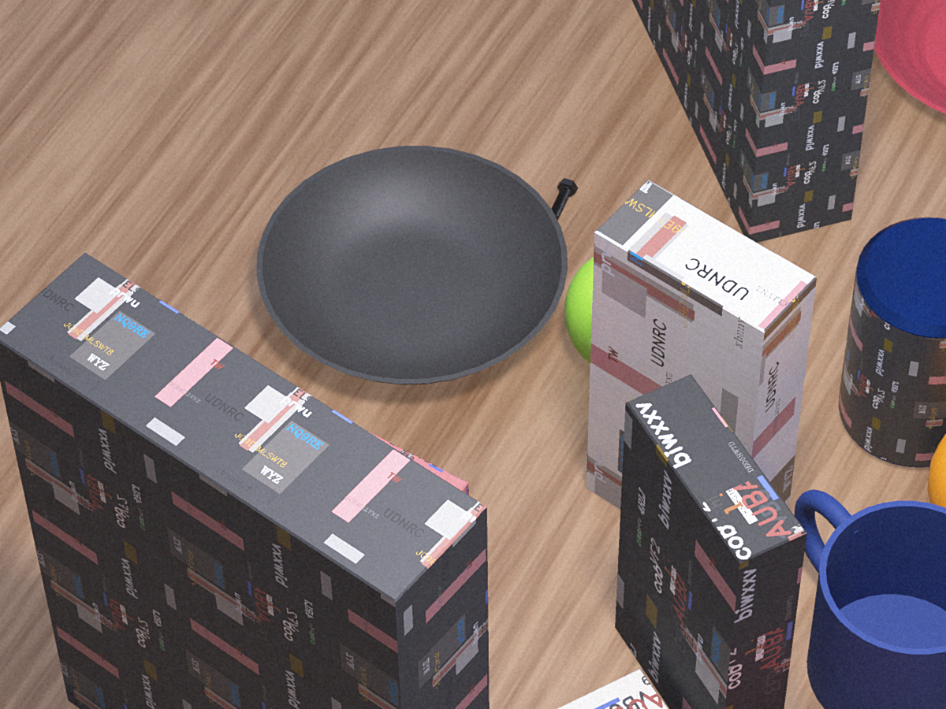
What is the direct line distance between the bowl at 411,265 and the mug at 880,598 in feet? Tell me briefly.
Estimated: 1.0 ft.

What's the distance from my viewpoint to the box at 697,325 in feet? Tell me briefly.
Around 4.4 ft.

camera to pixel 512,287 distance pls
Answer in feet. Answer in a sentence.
That's 5.2 ft.

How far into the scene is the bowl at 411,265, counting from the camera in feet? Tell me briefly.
Maybe 5.2 ft.

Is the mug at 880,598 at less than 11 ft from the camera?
yes

